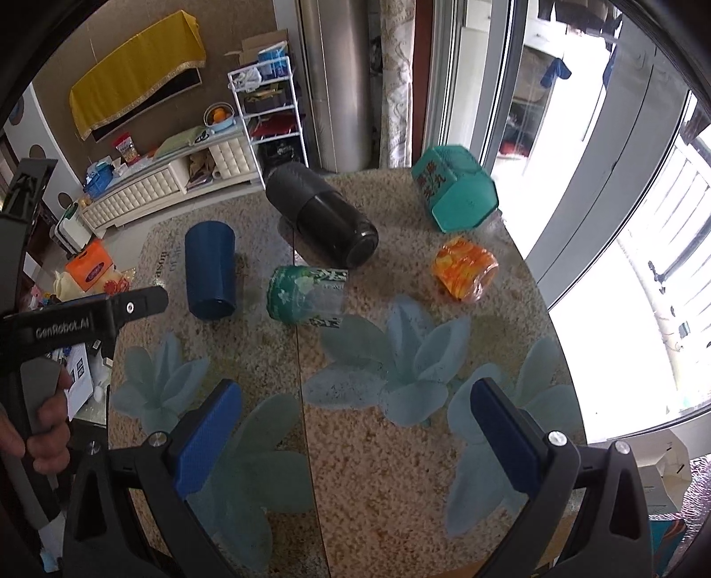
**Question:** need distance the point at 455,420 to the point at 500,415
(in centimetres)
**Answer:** Approximately 19cm

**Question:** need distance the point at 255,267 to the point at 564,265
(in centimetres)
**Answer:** Approximately 71cm

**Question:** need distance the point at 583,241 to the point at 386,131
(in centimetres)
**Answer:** Approximately 116cm

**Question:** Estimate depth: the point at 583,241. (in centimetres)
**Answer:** Approximately 47cm

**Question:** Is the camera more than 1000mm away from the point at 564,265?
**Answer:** No

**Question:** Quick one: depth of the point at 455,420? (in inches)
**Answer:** Approximately 10in

